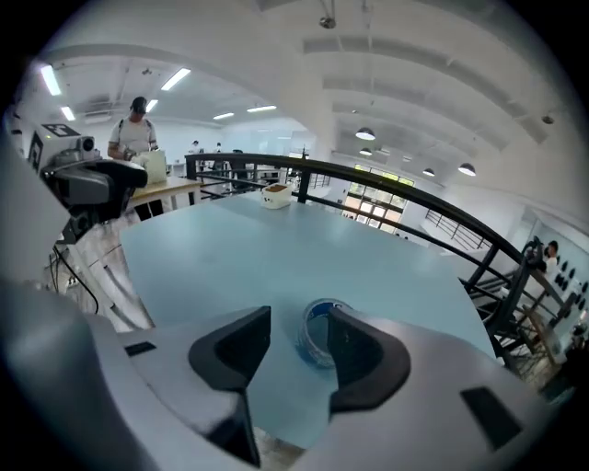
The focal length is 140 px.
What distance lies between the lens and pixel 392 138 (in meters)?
4.004

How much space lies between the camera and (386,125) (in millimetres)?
3585

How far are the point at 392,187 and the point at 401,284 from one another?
0.547 meters

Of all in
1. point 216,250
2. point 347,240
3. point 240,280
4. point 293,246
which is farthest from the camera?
point 347,240

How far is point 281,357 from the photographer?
159mm

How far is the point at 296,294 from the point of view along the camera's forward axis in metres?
0.264

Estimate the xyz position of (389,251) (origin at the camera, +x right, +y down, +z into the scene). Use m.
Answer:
(0.376, 0.057, 0.501)

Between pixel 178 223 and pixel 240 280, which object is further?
pixel 178 223

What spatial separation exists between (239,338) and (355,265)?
15.01 inches

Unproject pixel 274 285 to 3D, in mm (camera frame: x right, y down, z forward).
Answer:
(-45, 99, 274)

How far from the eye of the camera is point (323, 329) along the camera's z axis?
0.630 feet

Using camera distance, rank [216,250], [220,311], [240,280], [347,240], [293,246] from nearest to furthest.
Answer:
[220,311] → [240,280] → [216,250] → [293,246] → [347,240]

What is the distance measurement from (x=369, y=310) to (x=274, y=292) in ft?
0.657

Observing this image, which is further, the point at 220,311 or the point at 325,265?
the point at 325,265

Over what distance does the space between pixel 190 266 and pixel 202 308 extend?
12.1 cm

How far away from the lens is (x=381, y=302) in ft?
0.902

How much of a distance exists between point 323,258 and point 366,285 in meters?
0.137

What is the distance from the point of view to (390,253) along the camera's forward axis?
487mm

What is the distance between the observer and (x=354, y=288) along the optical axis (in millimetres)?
304

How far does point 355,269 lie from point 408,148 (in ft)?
21.610

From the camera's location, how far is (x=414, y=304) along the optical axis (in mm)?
277

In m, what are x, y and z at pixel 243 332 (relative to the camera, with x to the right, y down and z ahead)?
(-0.030, 0.053, 0.066)
